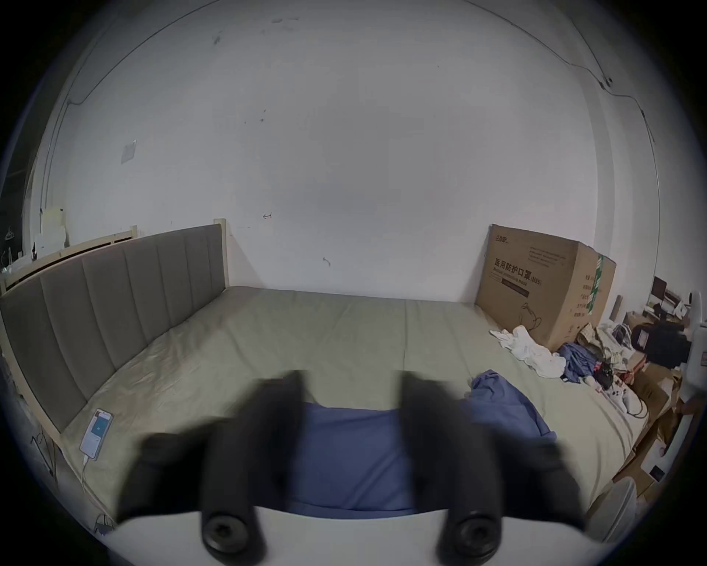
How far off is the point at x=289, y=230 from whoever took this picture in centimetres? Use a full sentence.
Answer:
The z-distance from the camera to the point at x=289, y=230 is 104.4 centimeters.
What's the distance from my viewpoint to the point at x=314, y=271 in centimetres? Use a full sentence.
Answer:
Seen from the camera, the point at x=314, y=271 lies at a depth of 111.6 centimeters.
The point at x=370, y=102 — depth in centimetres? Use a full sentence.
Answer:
The picture puts the point at x=370, y=102 at a depth of 82.4 centimeters.
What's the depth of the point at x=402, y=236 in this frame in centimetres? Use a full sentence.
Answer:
Seen from the camera, the point at x=402, y=236 lies at a depth of 106.5 centimeters.
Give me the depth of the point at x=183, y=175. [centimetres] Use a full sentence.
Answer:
From the lens, the point at x=183, y=175 is about 88.8 centimeters away.
